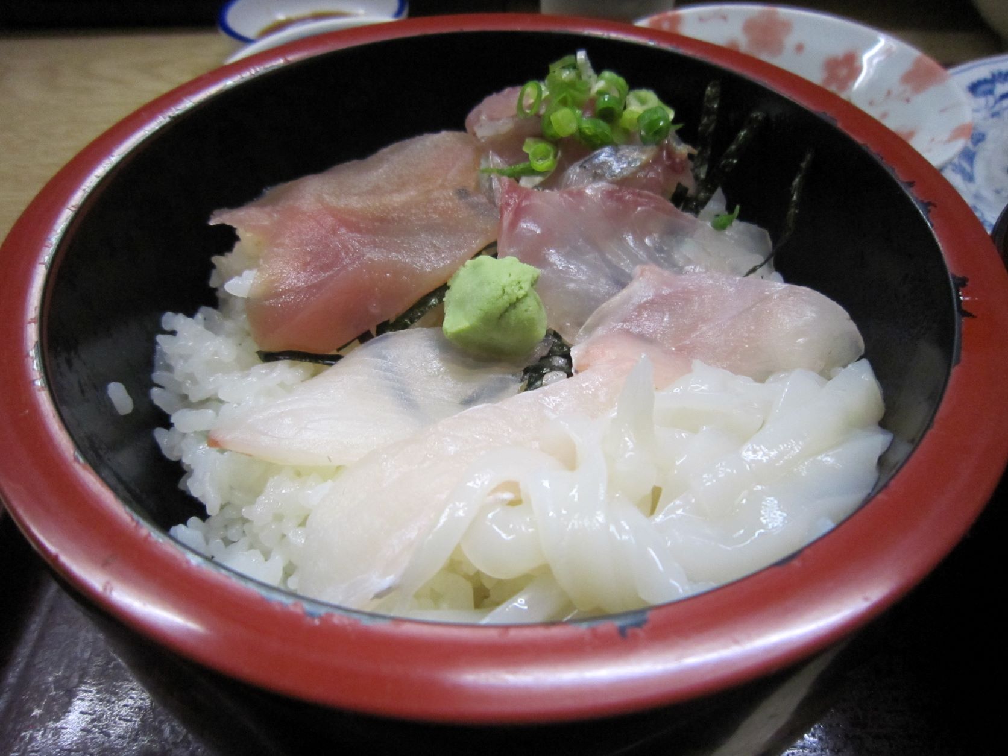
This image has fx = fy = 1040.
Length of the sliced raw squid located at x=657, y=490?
88mm

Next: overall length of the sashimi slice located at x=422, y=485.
75mm

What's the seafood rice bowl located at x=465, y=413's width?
137mm

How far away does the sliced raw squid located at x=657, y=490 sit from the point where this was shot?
180mm

